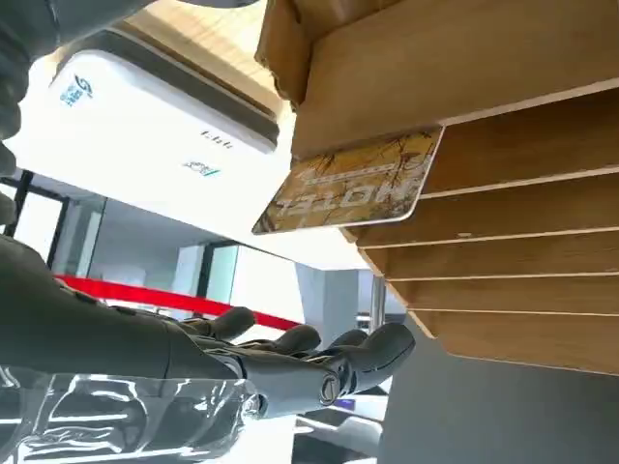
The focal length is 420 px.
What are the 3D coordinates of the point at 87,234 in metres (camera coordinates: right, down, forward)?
(-1.636, 0.018, 3.033)

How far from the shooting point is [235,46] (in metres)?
0.22

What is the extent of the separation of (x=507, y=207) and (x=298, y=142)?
7.8 cm

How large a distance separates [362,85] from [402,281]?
4.11 inches

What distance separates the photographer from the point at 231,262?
12.820 ft

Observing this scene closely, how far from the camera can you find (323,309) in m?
1.54

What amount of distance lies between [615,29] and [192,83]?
19.8 centimetres

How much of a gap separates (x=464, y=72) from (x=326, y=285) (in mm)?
1476

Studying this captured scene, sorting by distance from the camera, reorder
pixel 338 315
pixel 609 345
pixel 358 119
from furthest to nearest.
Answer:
pixel 338 315
pixel 609 345
pixel 358 119

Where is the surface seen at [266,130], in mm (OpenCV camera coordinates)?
(-28, -66, 271)

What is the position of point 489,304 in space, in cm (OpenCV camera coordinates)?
(8.1, 3.2, 18.8)

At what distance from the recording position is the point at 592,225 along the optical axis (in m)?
0.13

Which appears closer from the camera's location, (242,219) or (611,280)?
(611,280)

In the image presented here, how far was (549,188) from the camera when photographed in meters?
0.14

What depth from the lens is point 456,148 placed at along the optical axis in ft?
0.46

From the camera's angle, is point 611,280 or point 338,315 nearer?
point 611,280

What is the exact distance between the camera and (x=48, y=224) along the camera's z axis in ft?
9.54

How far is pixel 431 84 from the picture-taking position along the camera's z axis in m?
0.12

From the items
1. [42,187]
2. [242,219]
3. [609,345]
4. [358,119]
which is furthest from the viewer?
[42,187]

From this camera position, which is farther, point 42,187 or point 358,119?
point 42,187

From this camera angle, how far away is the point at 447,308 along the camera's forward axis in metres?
0.20

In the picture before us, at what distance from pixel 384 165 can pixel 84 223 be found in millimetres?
3366

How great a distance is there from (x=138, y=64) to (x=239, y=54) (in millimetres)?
53
